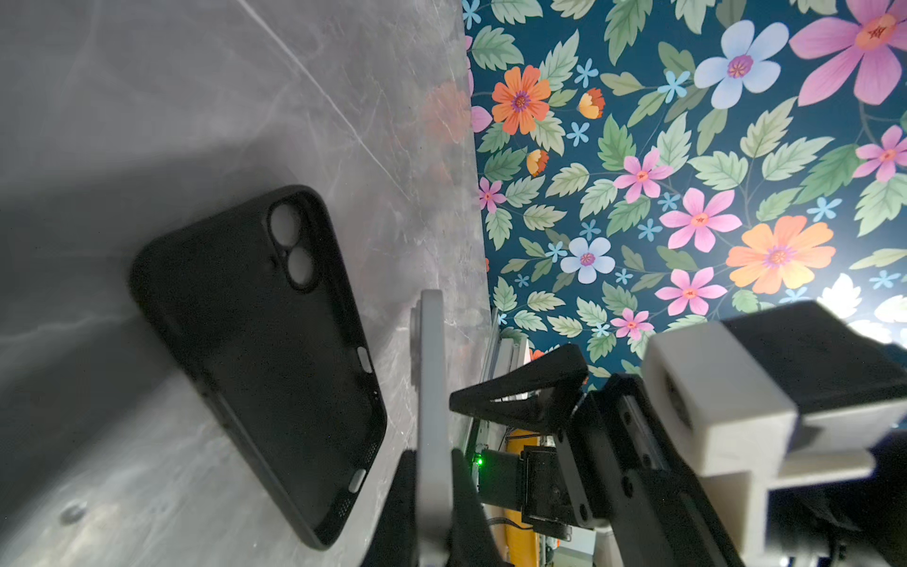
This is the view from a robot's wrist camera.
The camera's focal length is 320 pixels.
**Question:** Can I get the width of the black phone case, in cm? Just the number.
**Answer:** 7.7

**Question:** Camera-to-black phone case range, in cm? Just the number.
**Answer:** 12.7

